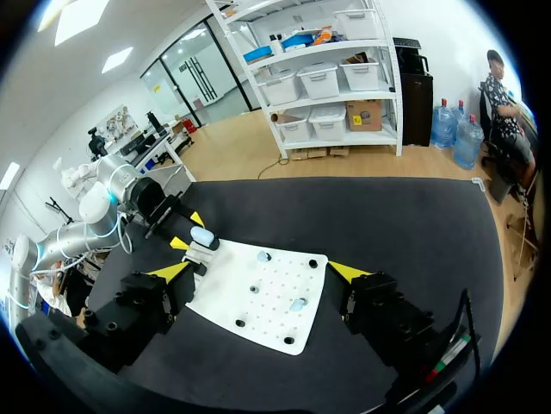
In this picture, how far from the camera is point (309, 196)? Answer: 14.5 inches
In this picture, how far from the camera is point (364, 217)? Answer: 11.2 inches
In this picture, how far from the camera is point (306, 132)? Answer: 59.6 inches
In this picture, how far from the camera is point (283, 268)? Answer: 10.8 inches
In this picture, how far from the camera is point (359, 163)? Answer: 54.6 inches
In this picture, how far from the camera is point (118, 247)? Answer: 21.1 inches
